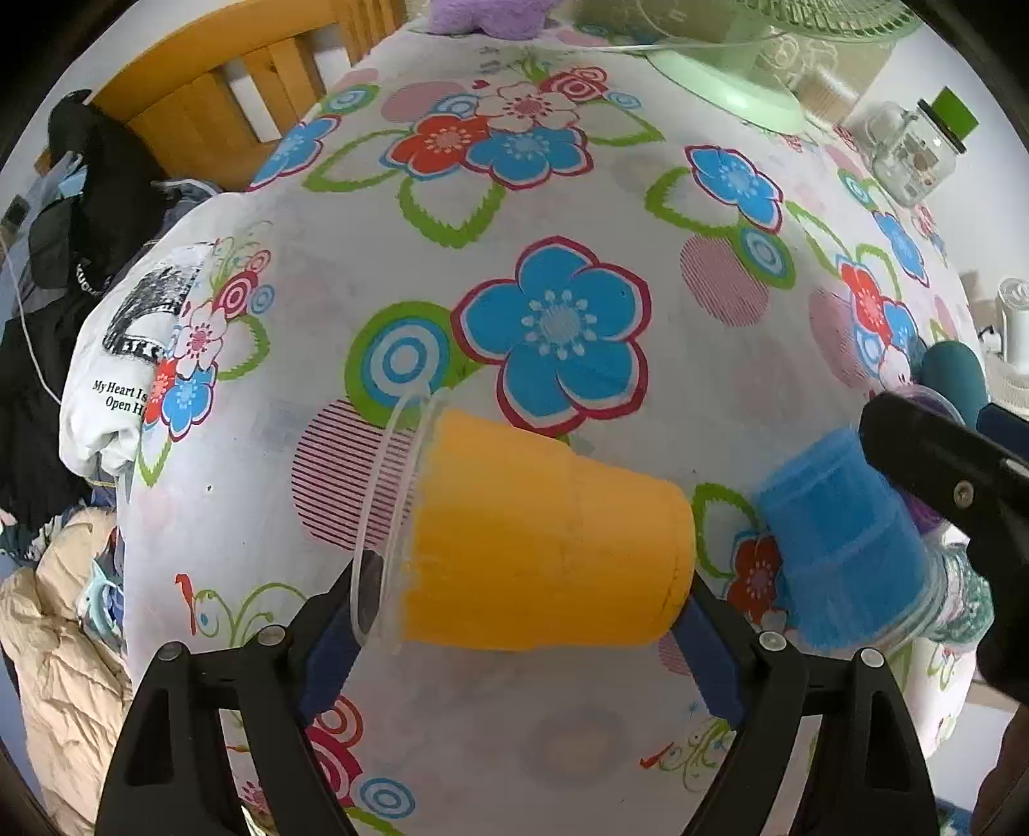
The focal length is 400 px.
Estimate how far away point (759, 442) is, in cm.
15.7
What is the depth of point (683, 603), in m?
0.091
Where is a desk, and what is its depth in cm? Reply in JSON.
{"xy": [644, 213], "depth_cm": 17.7}
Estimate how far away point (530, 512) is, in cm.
8.6
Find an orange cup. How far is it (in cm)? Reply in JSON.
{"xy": [541, 547], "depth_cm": 8.4}
